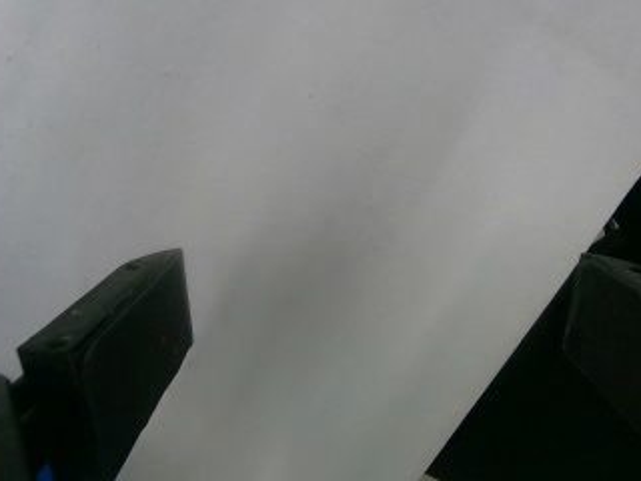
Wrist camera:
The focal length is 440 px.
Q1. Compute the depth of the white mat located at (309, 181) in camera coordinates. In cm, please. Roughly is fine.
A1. 18 cm

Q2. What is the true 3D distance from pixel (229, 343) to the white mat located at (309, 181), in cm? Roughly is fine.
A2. 8 cm

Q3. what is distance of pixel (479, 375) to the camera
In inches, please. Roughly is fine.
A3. 9 in

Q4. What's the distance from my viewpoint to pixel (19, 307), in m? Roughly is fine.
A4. 0.18 m

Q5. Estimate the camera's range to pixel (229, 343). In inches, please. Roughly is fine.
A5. 8 in

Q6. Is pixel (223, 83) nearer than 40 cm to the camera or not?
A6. yep

